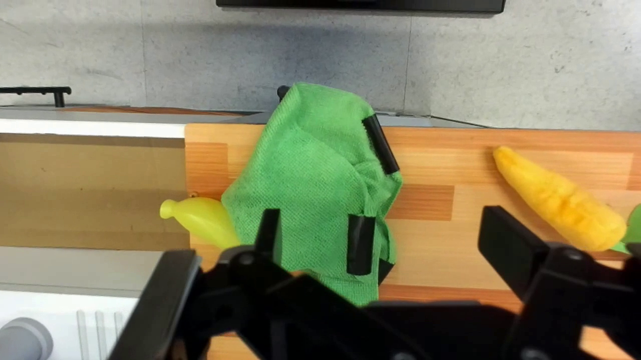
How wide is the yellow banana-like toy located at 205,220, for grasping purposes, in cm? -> 3.5
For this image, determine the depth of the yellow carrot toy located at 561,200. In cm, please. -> 25.3
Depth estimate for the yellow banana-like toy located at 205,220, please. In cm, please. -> 29.9
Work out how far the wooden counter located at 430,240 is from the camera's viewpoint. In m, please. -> 0.304
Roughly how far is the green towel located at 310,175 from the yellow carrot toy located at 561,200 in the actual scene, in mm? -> 175
